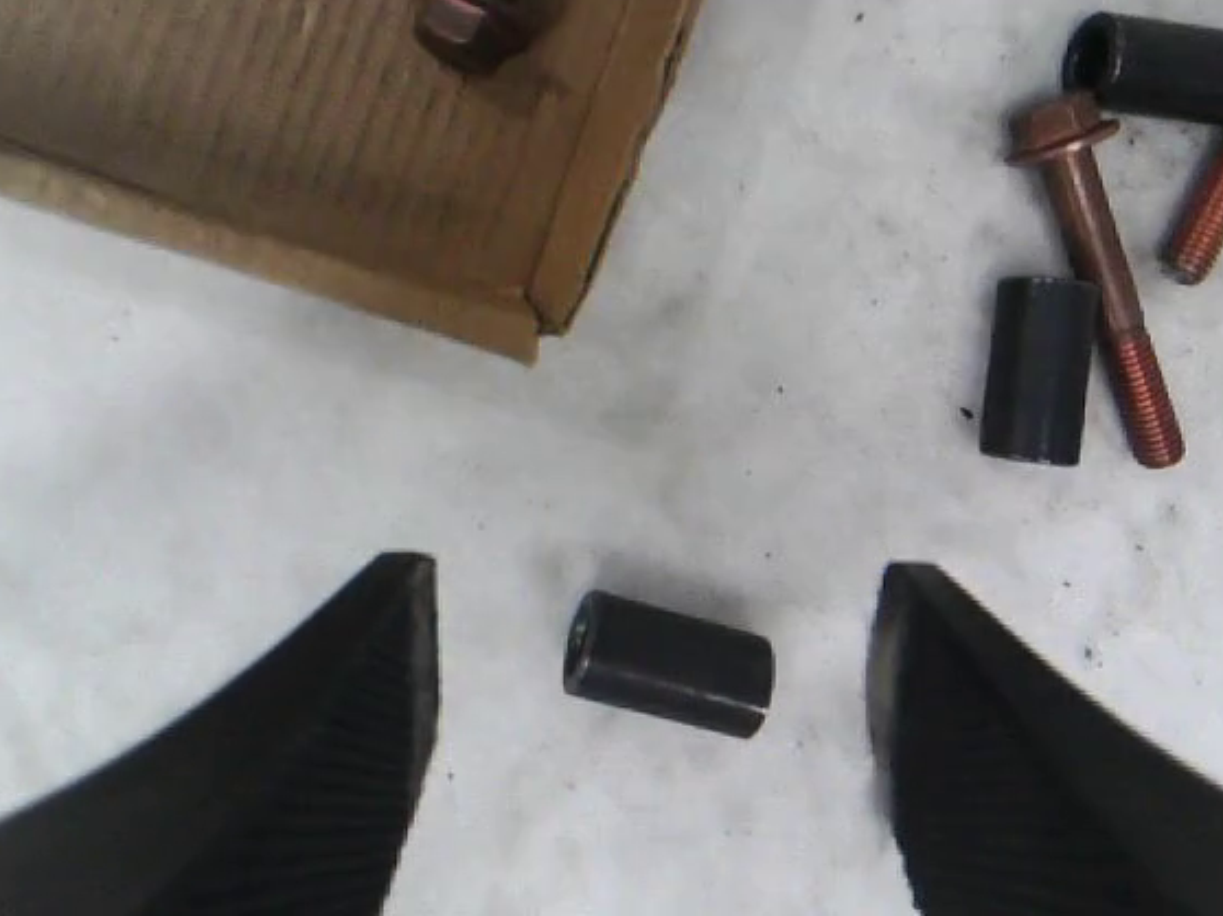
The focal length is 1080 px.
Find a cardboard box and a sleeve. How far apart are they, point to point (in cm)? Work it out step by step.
Cardboard box: at (209, 82), depth ≈ 17.4 cm
Sleeve: at (669, 665), depth ≈ 17.7 cm
Offset in the image plane ≈ 11.9 cm
Depth offset = 17.7 − 17.4 = 0.3 cm
Straight-line distance = √(offset in the image plane² + depth offset²) = √(11.9² + 0.3²) = 11.9 cm
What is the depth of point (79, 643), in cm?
17.2
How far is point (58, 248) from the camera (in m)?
0.170
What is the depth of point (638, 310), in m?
0.190
